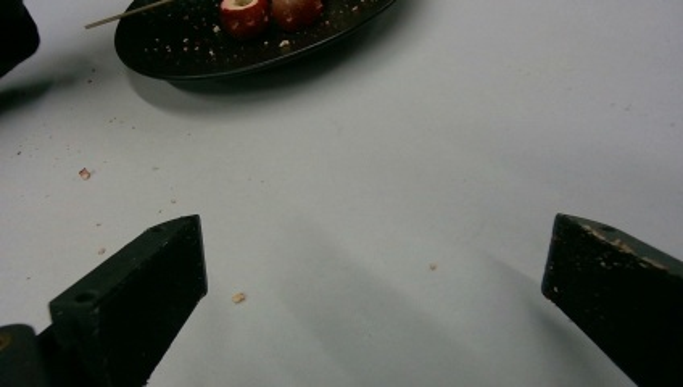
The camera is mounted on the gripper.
Quick check: how far is point <648, 257> from the plate at <186, 55> in inches? No need to be exact. Format: JSON
Answer:
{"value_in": 9}
Quick check: how far is point <303, 323> from point <411, 60> in inches? No need to be exact. Format: JSON
Answer:
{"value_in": 6}
Quick check: how far is point <625, 165> from point <173, 363> in inches? No need to be exact. Format: JSON
Answer:
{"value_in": 7}
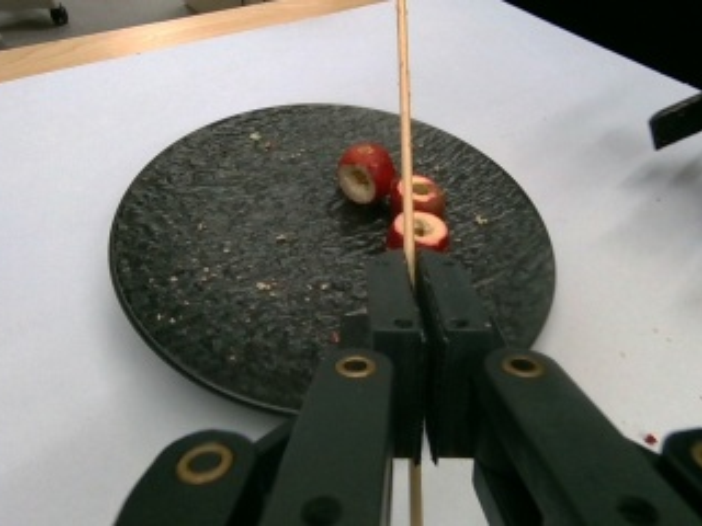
Quick check: how far is point <698, 380> from the plate at <227, 286> in inches? No need to be exact. Format: JSON
Answer:
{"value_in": 9}
Quick check: how far is point <64, 202> from point <632, 196> in inches? No need to be exact. Format: JSON
Answer:
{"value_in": 13}
Quick check: how far is point <461, 176> from point <165, 261> in inches? No need to be exact. Format: JSON
Answer:
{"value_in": 7}
